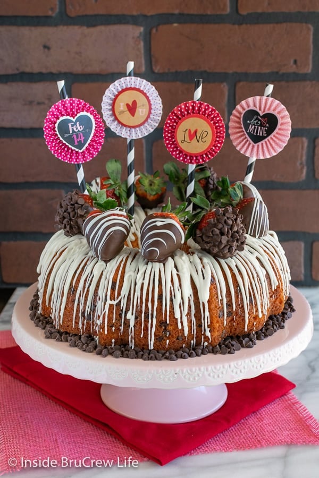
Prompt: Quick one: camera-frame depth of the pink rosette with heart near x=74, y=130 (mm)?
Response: 802 mm

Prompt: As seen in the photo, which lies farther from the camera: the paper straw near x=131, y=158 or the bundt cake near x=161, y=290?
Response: the paper straw

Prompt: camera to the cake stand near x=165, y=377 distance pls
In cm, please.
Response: 70.9 cm

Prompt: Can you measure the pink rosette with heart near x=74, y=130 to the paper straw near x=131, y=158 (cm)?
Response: 7.6 cm

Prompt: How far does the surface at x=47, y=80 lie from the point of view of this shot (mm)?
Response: 998 mm

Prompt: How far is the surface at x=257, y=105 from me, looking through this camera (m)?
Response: 0.810 m

